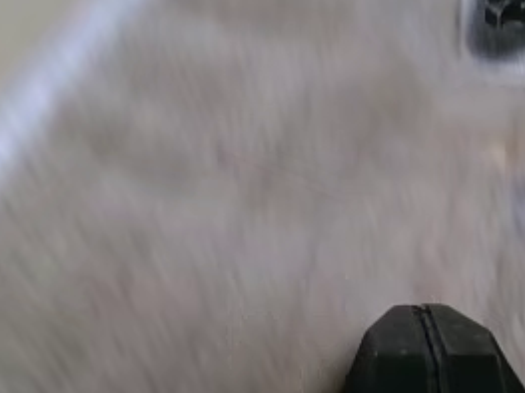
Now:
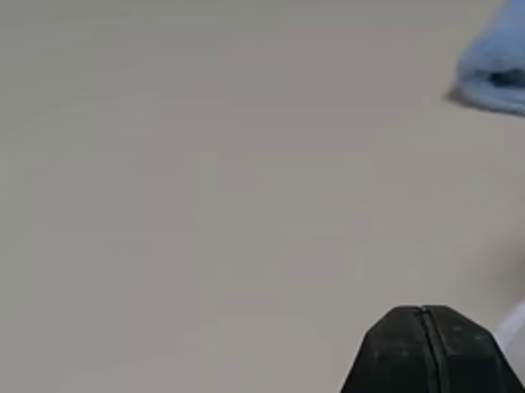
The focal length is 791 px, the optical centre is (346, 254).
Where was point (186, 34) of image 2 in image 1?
out of view
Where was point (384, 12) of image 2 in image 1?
out of view
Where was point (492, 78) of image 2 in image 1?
out of view
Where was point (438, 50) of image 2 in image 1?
out of view
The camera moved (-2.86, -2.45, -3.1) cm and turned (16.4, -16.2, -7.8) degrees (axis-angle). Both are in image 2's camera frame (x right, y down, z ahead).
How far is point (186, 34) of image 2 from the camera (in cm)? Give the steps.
Same point in image 1: out of view, so can't triangulate
Estimated depth ≈ 55.7 cm
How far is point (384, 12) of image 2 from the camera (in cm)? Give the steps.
Same point in image 1: out of view, so can't triangulate
Estimated depth ≈ 58.2 cm
